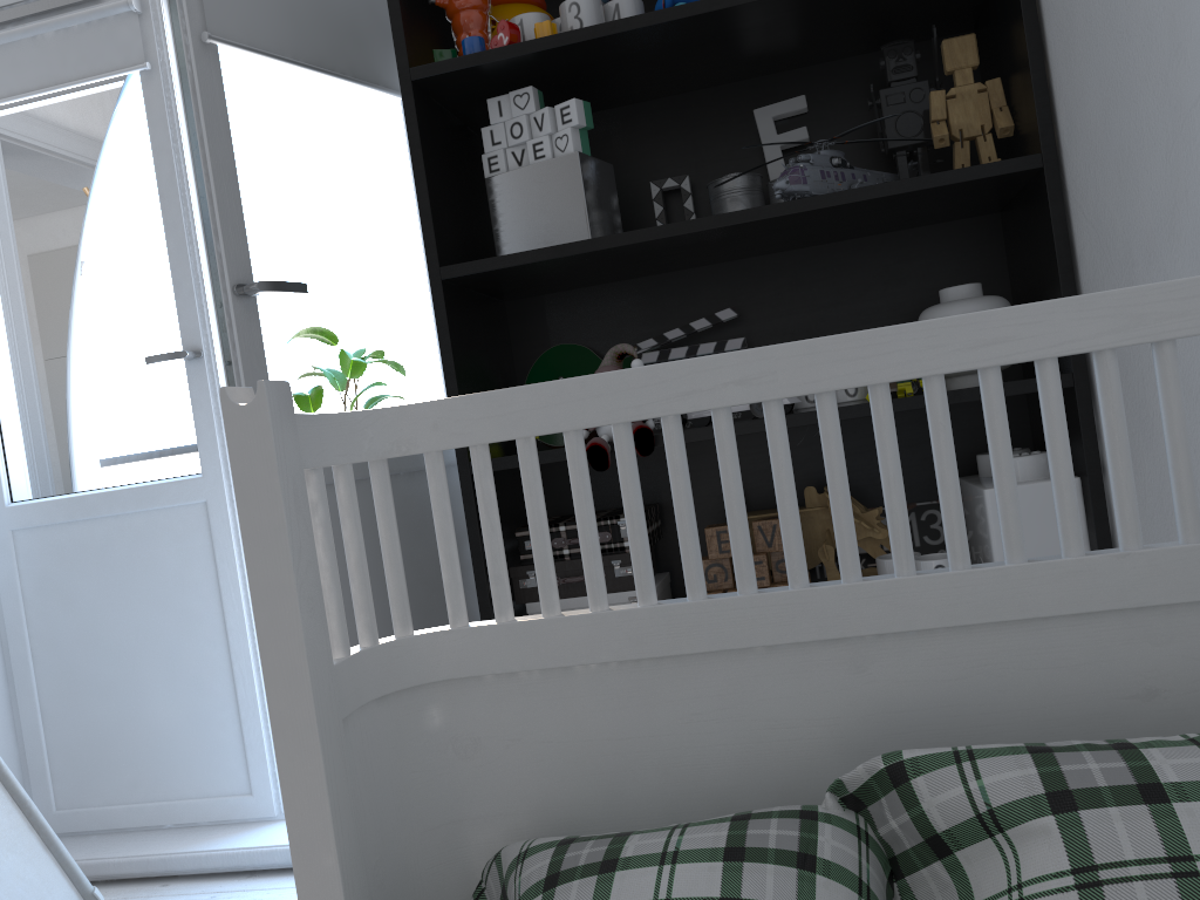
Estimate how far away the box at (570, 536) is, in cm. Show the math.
Edge pixels: (517, 547), (662, 523)
Actual span ≈ 24.6 cm
Span in pixels = √((662 - 517)² + (547 - 523)²) = 147 px
Focal length ≈ 1040 px
Depth = focal length · actual span / span in pixels = 1040 · 24.6 / 147 = 174.0 cm
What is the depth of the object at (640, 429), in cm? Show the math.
Edge pixels: (621, 343), (643, 456)
Actual span ≈ 17.1 cm
Span in pixels = √((643 - 621)² + (456 - 343)²) = 115 px
Depth = focal length · actual span / span in pixels = 1040 · 17.1 / 115 = 154.6 cm
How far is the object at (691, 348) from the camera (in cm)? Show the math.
Edge pixels: (637, 357), (738, 317)
Actual span ≈ 18.5 cm
Span in pixels = √((738 - 637)² + (357 - 317)²) = 109 px
Depth = focal length · actual span / span in pixels = 1040 · 18.5 / 109 = 176.5 cm
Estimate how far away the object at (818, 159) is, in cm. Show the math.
Edge pixels: (714, 188), (892, 176)
Actual span ≈ 27.7 cm
Span in pixels = √((892 - 714)² + (188 - 176)²) = 178 px
Depth = focal length · actual span / span in pixels = 1040 · 27.7 / 178 = 161.8 cm
